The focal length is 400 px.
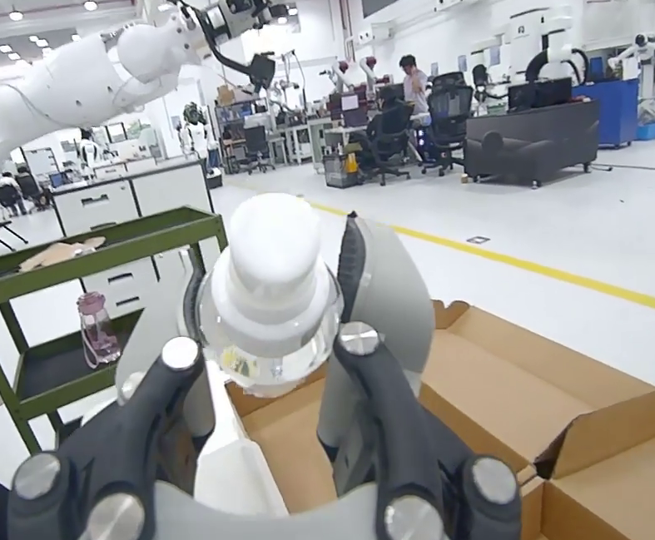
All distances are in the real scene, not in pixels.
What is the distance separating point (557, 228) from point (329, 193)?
100.57 inches

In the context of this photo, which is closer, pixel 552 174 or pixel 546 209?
pixel 546 209

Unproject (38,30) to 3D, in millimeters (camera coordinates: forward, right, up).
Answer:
(5230, -4346, 3610)

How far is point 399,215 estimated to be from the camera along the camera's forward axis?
3430 millimetres

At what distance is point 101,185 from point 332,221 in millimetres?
2204

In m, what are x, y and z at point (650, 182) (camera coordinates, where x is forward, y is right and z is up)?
(3.038, 2.359, 0.641)

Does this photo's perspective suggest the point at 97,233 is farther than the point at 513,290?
No

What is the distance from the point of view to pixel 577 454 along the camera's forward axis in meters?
0.376

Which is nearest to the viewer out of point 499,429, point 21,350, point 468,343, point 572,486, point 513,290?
point 572,486

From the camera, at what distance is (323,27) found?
19.338 ft

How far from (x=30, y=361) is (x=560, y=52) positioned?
408.4 cm

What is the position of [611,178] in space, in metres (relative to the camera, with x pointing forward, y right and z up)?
(3.287, 2.236, 0.728)

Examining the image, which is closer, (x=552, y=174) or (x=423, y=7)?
(x=552, y=174)

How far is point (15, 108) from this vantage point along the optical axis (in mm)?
468

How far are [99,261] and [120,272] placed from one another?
1208 millimetres

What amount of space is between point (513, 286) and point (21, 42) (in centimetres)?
727.3

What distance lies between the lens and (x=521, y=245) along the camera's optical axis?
2.449 metres

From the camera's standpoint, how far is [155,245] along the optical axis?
0.988 m

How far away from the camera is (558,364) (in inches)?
23.07

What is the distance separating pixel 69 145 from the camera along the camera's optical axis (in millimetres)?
4949

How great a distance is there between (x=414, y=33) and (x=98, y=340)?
636.6 cm

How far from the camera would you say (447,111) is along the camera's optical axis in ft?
14.218

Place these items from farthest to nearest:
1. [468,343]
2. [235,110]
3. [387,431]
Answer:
[235,110] → [468,343] → [387,431]
